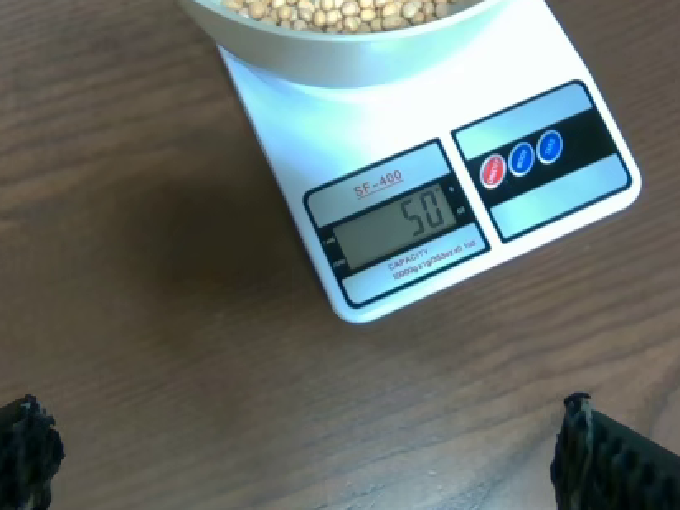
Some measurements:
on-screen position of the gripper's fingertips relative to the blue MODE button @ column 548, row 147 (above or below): Below.
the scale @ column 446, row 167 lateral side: Right.
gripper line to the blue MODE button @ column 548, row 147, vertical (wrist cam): 0.8 cm up.
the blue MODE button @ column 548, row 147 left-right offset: 10.8 cm to the right.
